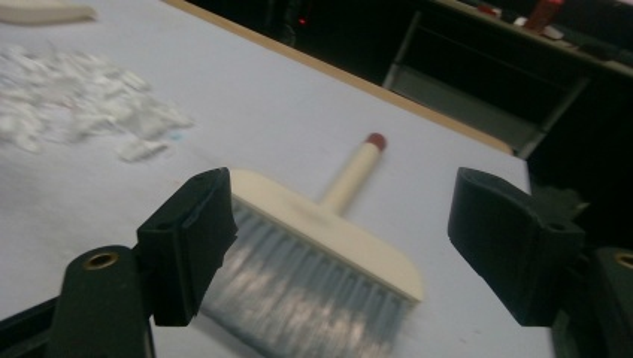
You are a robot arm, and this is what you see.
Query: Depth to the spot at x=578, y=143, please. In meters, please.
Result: about 1.282 meters
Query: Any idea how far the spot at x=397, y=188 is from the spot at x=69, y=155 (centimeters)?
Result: about 26.9 centimeters
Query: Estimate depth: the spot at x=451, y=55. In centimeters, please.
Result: about 146.5 centimeters
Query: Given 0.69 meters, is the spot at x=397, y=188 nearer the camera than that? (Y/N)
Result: Y
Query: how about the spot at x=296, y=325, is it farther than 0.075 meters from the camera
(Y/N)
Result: Y
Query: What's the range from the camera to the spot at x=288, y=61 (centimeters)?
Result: about 47.1 centimeters
